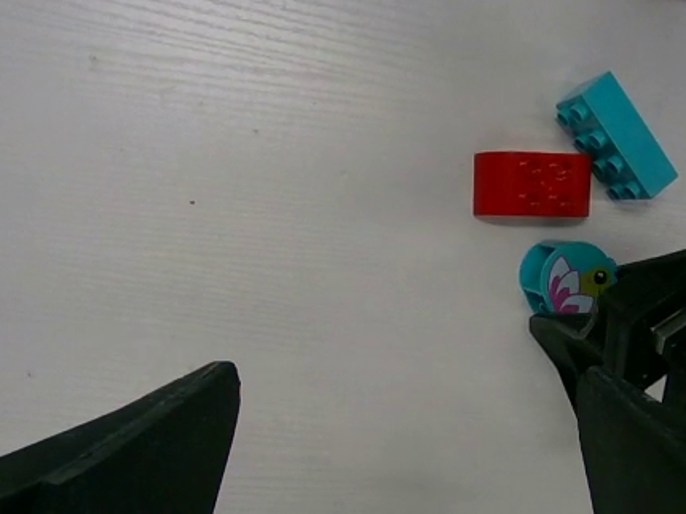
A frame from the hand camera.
Is the red lego @ x=516, y=184 too wide to fit in the gripper, which opens to 0.6in? Answer in JSON.

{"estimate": true}

Would the cyan lego @ x=600, y=117 turn out narrow enough for fingers spreading to 0.52in? Answer in JSON.

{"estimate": false}

Please say which way the red lego @ x=516, y=184 must be moved horizontally for it to be centred in this photo. Answer in JSON.

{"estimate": "left"}

Centring the cyan lego @ x=600, y=117 horizontally in the frame: does it need to travel right or left? Answer in JSON.

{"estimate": "left"}

